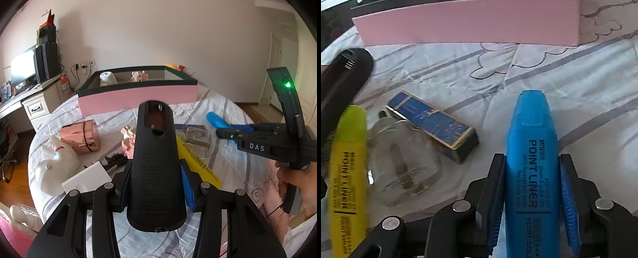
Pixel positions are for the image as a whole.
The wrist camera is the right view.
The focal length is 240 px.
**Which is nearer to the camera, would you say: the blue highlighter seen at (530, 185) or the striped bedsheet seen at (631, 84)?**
The nearer one is the blue highlighter.

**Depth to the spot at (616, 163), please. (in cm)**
It's roughly 10.6 cm from the lens.

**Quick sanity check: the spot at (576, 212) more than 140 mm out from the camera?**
Nope

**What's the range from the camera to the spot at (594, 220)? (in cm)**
Looks like 7.0 cm.

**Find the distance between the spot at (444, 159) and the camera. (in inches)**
Somewhere near 5.4 in.

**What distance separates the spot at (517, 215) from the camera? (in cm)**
Looks like 9.3 cm.

